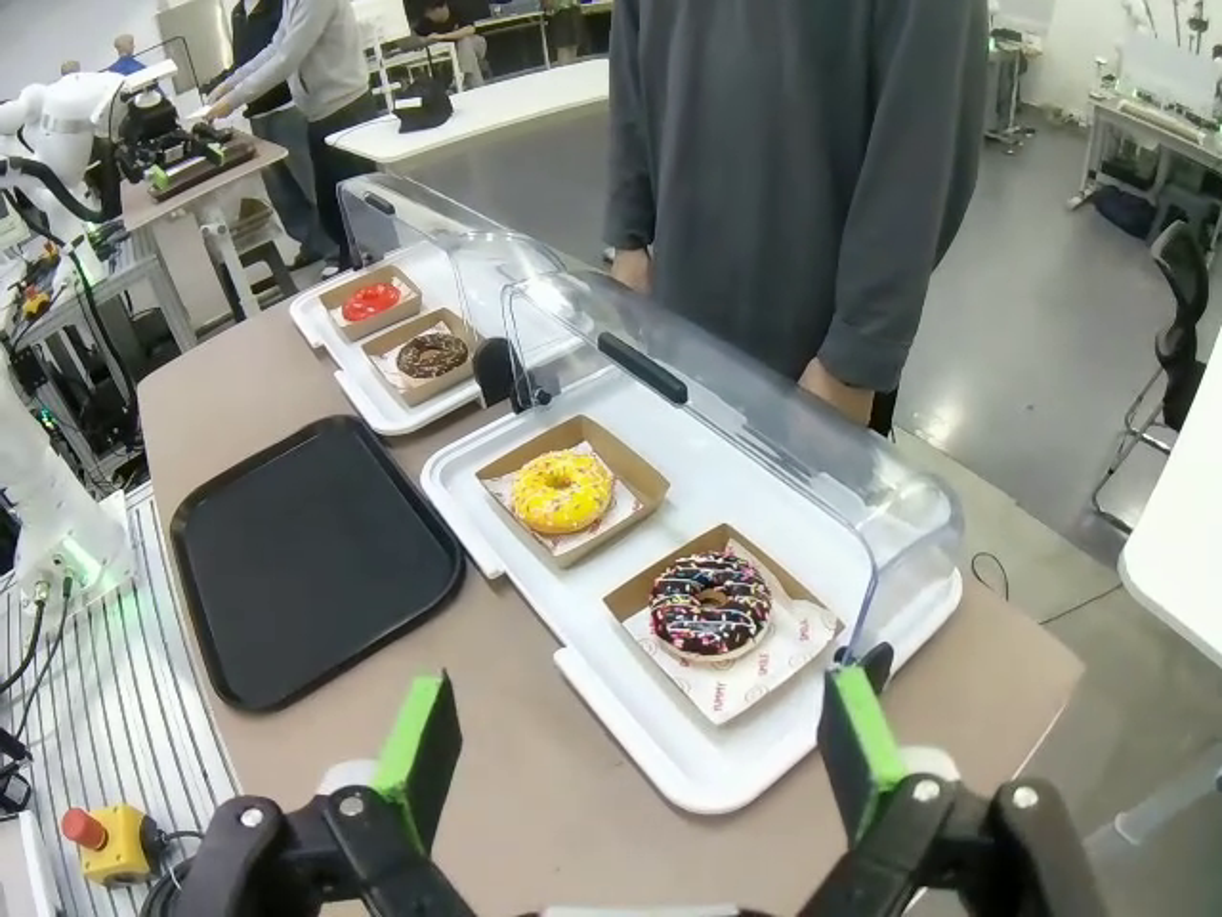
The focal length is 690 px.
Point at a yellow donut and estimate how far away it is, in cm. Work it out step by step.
Location: (564, 493)
Opposite edges: (521, 524), (603, 462)
Span in the image = sqrt((603 - 521)^2 + (524 - 462)^2) = 103 px
True span ≈ 9.8 cm
Depth = focal length * true span / span in the image = 690 * 9.8 / 103 = 65.7 cm
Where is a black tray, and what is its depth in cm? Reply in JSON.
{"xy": [306, 554], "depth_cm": 63.8}
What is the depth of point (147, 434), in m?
0.827
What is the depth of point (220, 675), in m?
0.537
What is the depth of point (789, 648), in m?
0.497
